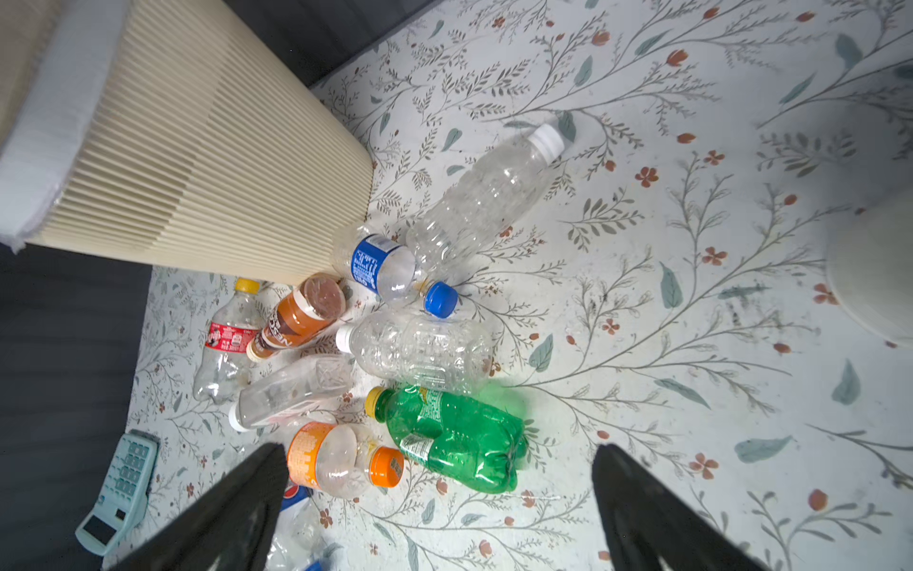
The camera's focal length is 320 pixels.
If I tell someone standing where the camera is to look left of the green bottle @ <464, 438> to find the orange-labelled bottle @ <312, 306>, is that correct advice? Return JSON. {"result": "yes"}
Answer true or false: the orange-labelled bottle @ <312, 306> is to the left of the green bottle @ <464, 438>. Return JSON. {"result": "true"}
